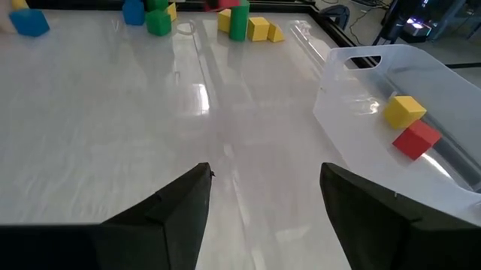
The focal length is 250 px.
remaining end effector advance to the red block at x=416, y=140:
6.4 inches
camera range to the yellow block at x=406, y=110:
12.0 inches
